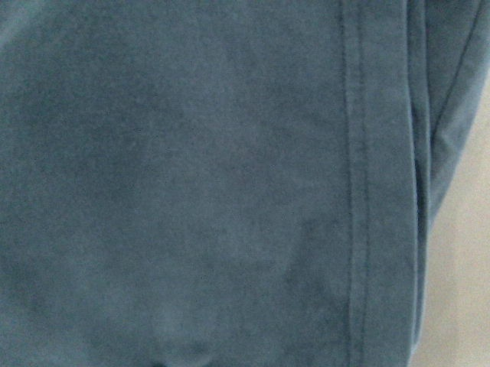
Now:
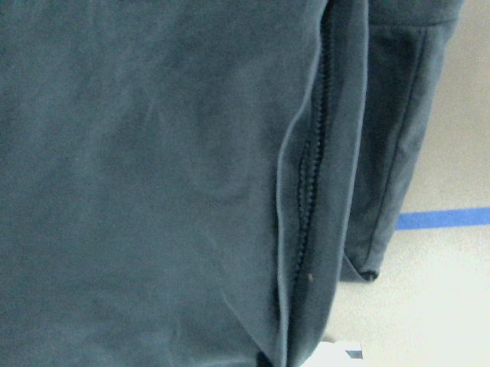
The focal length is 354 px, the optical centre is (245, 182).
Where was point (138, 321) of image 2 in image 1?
out of view
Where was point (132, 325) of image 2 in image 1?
out of view
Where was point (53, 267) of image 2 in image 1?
out of view
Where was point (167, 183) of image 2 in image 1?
out of view
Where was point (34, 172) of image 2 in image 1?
out of view
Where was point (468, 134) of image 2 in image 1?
out of view
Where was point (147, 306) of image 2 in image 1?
out of view
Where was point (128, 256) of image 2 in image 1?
out of view
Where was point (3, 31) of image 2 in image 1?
out of view
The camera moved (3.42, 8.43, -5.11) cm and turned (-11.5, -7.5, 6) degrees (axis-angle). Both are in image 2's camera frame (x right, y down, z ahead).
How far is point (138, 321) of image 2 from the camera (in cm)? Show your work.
Same point in image 1: out of view, so can't triangulate
Estimated depth: about 20.5 cm
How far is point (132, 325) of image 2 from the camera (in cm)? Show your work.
Same point in image 1: out of view, so can't triangulate
Estimated depth: about 20.6 cm
